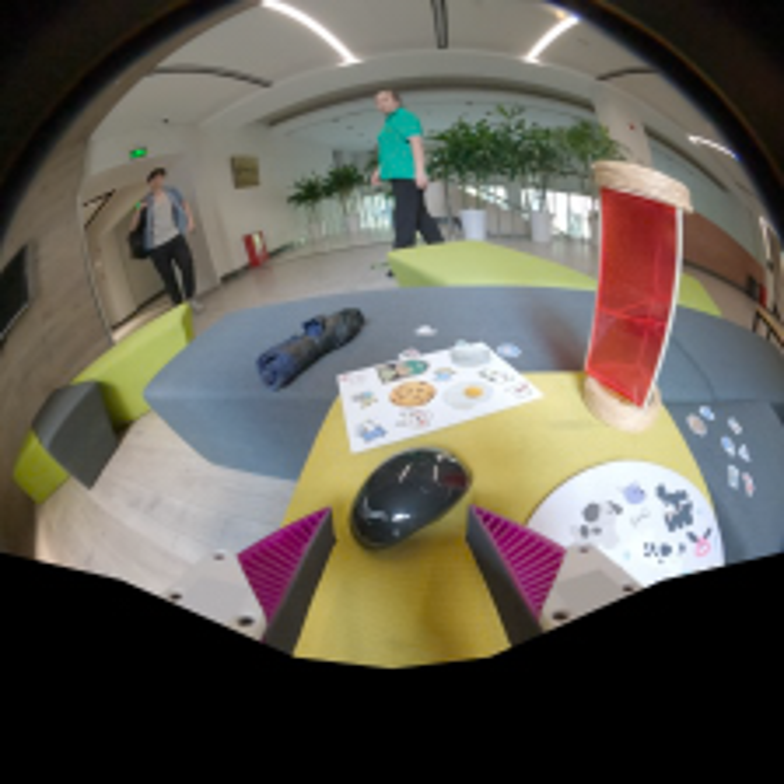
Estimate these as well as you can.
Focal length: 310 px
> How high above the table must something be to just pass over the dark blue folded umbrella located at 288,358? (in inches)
Roughly 0.7 in
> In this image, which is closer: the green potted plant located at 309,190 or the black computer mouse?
The black computer mouse
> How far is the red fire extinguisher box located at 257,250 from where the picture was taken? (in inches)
Roughly 181.1 in
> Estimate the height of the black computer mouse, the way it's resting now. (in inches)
Roughly 1.2 in
